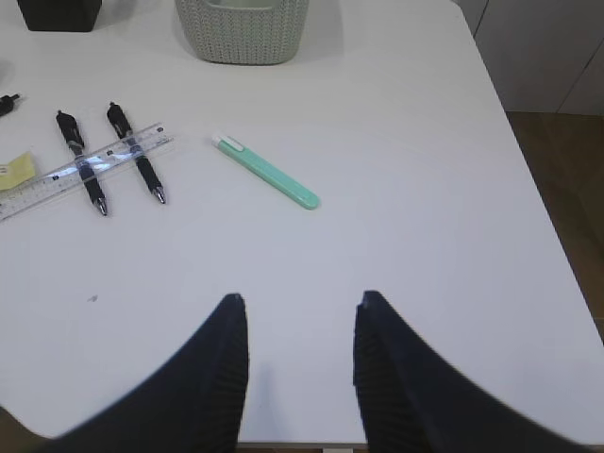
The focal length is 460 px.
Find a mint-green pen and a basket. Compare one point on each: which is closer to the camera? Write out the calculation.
Mint-green pen: at (225, 143), depth ~ 45.0 cm
Basket: at (238, 32), depth ~ 50.4 cm
Depths: 45.0 < 50.4
Closer: mint-green pen
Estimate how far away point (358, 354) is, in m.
0.11
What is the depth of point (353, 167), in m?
0.46
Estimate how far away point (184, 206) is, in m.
0.41
